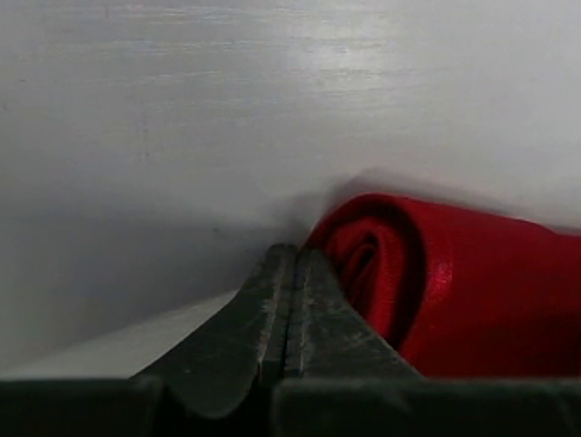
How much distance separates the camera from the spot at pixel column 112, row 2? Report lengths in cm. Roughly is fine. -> Approx. 10cm.
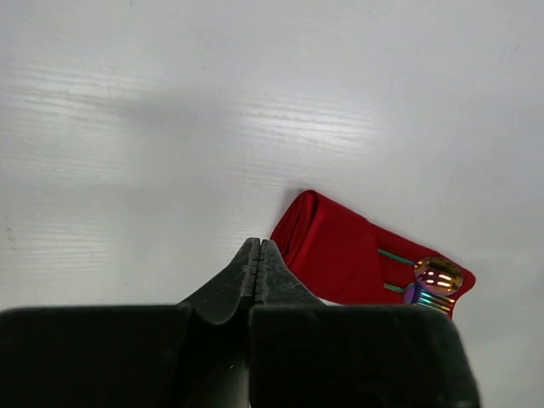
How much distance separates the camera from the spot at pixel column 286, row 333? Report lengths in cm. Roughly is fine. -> Approx. 3cm.
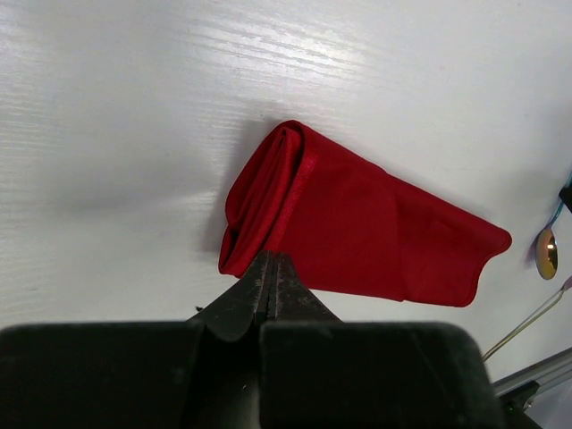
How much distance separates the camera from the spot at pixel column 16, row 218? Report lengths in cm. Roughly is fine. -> Approx. 14cm.
